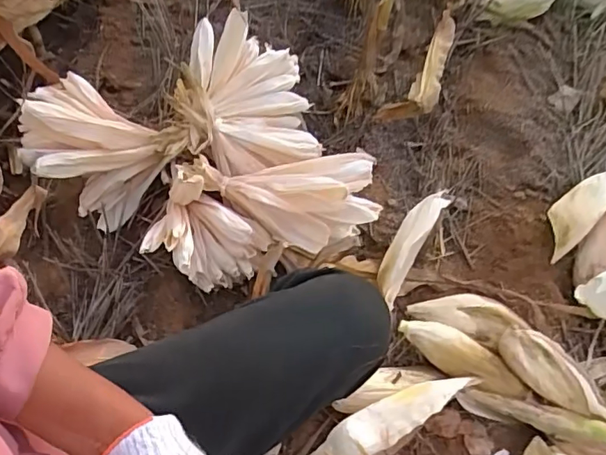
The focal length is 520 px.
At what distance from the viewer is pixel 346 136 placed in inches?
46.18

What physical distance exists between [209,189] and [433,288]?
414 millimetres

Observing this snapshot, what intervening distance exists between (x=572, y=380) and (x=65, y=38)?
127.9 centimetres

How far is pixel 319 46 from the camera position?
1314 millimetres

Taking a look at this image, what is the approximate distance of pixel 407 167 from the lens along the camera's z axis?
1107mm

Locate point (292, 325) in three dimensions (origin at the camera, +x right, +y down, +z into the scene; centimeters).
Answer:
(-1.1, 8.4, 44.2)

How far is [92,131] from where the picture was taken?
0.81 m

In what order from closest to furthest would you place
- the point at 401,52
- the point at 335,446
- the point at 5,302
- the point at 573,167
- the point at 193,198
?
the point at 5,302, the point at 335,446, the point at 193,198, the point at 573,167, the point at 401,52

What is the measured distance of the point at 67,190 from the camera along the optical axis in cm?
94.4

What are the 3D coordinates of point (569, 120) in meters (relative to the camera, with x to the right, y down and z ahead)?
(0.529, -0.209, 1.268)

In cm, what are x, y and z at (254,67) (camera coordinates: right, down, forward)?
(-9.1, -26.9, 92.6)

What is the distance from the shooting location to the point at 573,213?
3.276 feet

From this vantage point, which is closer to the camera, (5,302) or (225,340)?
(5,302)

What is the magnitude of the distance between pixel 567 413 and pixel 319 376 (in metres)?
0.55

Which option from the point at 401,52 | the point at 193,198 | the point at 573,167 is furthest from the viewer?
the point at 401,52

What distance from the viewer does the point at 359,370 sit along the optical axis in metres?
0.43

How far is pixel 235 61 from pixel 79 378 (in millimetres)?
670

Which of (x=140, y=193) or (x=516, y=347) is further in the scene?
(x=140, y=193)

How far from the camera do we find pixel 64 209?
0.97 metres

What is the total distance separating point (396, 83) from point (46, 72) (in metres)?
0.73

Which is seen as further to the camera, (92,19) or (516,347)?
(92,19)

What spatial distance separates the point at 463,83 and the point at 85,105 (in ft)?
2.57

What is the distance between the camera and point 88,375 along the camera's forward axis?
31.1 cm
